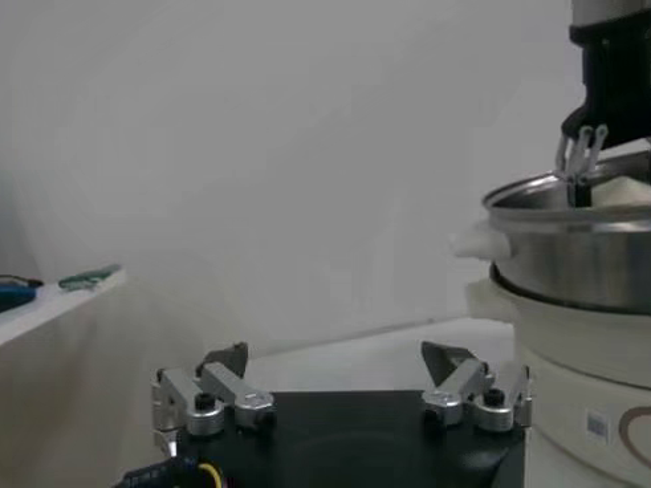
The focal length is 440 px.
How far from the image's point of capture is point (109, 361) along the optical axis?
2.648 ft

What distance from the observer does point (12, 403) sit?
2.772 ft

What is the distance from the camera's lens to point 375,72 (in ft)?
2.186

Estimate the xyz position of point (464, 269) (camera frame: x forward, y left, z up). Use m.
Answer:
(0.714, -0.225, -0.042)

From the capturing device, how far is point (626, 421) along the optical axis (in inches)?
12.18

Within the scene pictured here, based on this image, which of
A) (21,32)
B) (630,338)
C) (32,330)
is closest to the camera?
(630,338)

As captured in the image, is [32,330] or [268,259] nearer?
[268,259]

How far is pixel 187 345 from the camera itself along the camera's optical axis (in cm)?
78.6

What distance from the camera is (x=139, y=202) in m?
0.742

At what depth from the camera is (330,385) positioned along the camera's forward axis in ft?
1.963

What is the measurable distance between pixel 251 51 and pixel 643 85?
51.7cm

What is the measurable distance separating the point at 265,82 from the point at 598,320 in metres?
0.564

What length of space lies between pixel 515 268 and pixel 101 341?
741mm

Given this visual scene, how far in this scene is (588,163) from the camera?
408 millimetres

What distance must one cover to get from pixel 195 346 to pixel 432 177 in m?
0.508

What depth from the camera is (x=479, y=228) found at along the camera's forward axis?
399mm

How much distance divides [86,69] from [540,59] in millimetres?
712

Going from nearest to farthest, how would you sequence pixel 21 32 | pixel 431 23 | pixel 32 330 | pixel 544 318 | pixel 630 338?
pixel 630 338, pixel 544 318, pixel 431 23, pixel 21 32, pixel 32 330

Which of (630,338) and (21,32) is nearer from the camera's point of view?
(630,338)

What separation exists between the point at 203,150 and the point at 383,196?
1.002ft

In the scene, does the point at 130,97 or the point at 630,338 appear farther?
the point at 130,97

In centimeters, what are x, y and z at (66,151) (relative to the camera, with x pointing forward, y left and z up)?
(73.7, 44.8, 15.9)

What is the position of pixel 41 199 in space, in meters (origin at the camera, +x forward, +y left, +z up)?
(0.758, 0.507, 0.079)
